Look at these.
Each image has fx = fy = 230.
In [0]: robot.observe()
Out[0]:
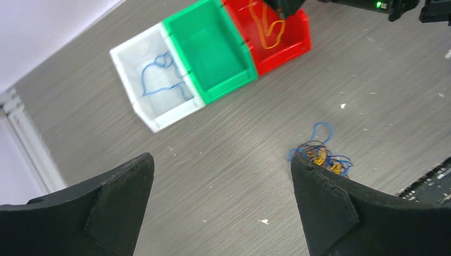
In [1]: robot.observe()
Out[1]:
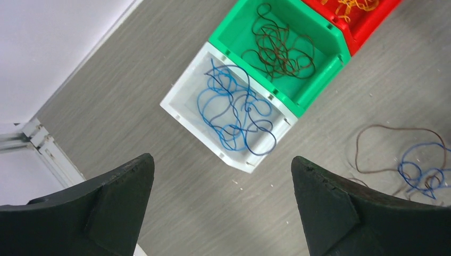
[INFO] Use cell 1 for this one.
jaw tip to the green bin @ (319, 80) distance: 26.2 centimetres.
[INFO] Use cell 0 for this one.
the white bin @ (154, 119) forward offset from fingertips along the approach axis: 22.7 centimetres.
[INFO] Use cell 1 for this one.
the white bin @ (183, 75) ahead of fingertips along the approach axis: 20.2 centimetres.
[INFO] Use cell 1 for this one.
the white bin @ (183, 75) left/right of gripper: Left.
